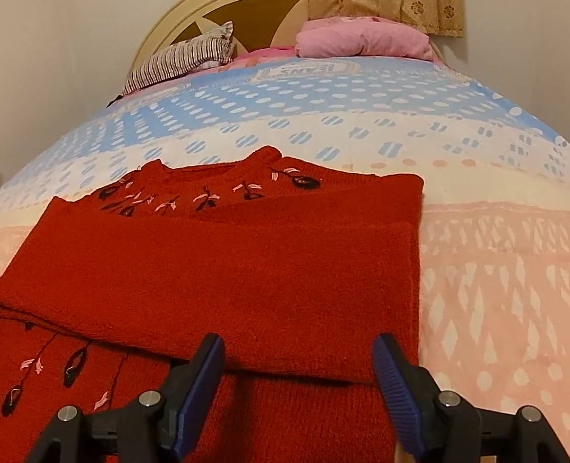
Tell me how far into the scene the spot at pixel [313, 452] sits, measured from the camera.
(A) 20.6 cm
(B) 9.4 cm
B
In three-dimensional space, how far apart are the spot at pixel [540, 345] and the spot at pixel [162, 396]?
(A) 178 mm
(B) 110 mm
A
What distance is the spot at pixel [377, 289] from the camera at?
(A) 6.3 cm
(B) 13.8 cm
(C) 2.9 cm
B
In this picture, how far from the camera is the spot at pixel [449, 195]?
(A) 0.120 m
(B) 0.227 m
B
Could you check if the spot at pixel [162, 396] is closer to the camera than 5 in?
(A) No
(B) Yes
B
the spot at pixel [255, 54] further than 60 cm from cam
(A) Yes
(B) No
A
